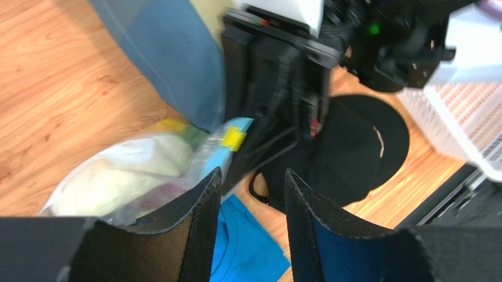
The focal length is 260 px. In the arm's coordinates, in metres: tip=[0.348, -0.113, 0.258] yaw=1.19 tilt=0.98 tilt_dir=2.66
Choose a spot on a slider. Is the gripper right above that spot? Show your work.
Slider: at (234, 139)
Going straight down, the gripper lands at: (244, 173)
Offset right in the picture ≈ -0.010 m
Offset up in the picture ≈ 0.024 m
Picture right, in the arm's axes = (cos(yaw), sin(yaw)) = (cos(1.19), sin(1.19)) = (0.372, 0.928)
Picture up, in the arm's axes = (-sin(yaw), cos(yaw)) = (-0.928, 0.372)
Move = offset right × picture right + offset up × picture up = -0.010 × (0.372, 0.928) + 0.024 × (-0.928, 0.372) = (-0.026, 0.000) m
New position = tip + move = (0.348, -0.113) + (-0.026, 0.000) = (0.322, -0.113) m
Length of the move = √((-0.026)² + 0.000²) = 0.026 m
Lined up (within 0.02 m)? 0.026 ≥ 0.02, so no
